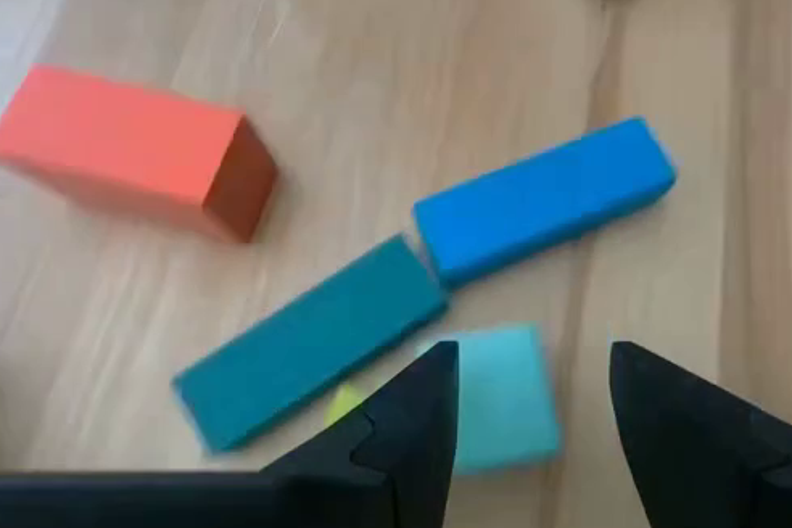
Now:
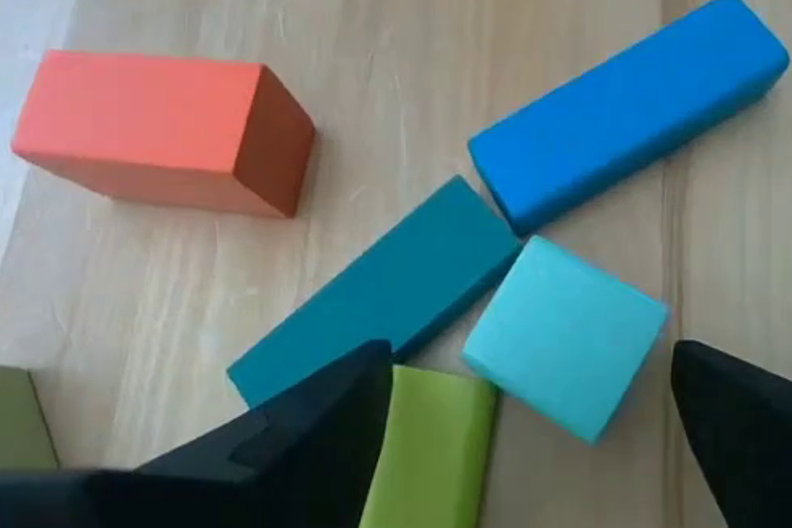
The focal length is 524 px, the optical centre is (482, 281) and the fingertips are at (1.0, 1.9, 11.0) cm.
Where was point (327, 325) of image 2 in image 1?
[269, 348]
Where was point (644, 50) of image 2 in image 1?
[568, 152]
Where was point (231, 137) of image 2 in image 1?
[206, 173]
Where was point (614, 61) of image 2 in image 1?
[543, 157]
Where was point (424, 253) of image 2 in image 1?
[363, 296]
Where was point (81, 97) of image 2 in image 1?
[65, 113]
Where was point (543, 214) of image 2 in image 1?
[469, 274]
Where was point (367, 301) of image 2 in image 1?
[308, 332]
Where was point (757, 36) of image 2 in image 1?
[652, 157]
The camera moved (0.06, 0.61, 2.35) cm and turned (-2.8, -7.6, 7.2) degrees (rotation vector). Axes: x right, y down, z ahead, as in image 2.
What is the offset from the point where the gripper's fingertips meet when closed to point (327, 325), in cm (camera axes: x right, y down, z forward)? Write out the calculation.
Match in image 1: (269, 348)
Lens distortion: small
Corrected for the turn = (269, 348) rotated by (2.8, 7.6, -7.2) degrees = (355, 341)
Disparity in x = 355 - 327 = 28 px
Pixels from centre = 355 - 482 = -127 px
Depth = (focal length * move right - pixels from centre * move ahead) / disparity = (524 * 0.06 - (-127) * 2.35) / 28 = (31.44 - (-298.45)) / 28 = 329.89 / 28 = 11.8 cm
Right of the camera = (x - centre x) * depth / focal length = (327 - 482) * 11.8 / 524 = -3.5 cm
Down from the camera = (y - centre y) * depth / focal length = (325 - 281) * 11.8 / 524 = 1.0 cm
From the fingertips = (right, down, depth) - fingertips = (-3.5, 1.0, 11.8) - (1.0, 1.9, 11.0) = (-4.5, -0.9, 0.8) cm
Between the fingers? maybe
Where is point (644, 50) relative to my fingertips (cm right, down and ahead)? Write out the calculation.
Match in image 1: (568, 152)
Lens distortion: small
Corrected for the turn = (568, 152) rotated by (2.8, 7.6, -7.2) degrees = (623, 106)
Disparity in y = 106 - 50 = 56 px
Pixels from centre = 106 - 281 = -175 px
Depth = (focal length * move down - pixels from centre * move ahead) / disparity = (524 * 0.61 - (-175) * 2.35) / 56 = (319.64 - (-411.25)) / 56 = 730.89 / 56 = 13.1 cm
Right of the camera = (x - centre x) * depth / focal length = (644 - 482) * 13.1 / 524 = 4.0 cm
Down from the camera = (y - centre y) * depth / focal length = (50 - 281) * 13.1 / 524 = -5.8 cm
From the fingertips = (right, down, depth) - fingertips = (4.0, -5.8, 13.1) - (1.0, 1.9, 11.0) = (3.0, -7.7, 2.1) cm
Between the fingers? no
